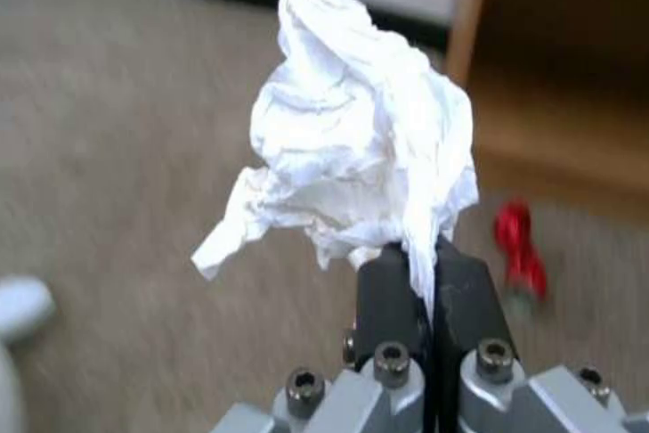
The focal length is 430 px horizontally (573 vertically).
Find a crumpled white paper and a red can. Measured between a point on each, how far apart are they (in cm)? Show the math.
Crumpled white paper: pixel (359, 126), depth ≈ 12.3 cm
Red can: pixel (518, 246), depth ≈ 58.5 cm
Gap in the image plane ≈ 19.9 cm
Depth gap = 58.5 - 12.3 = 46.2 cm
Distance = √(gap in the image plane² + depth gap²) = √(19.9² + 46.2²) = 50.3 cm
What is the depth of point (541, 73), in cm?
76.5
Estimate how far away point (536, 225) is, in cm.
67.1
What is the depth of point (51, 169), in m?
0.629
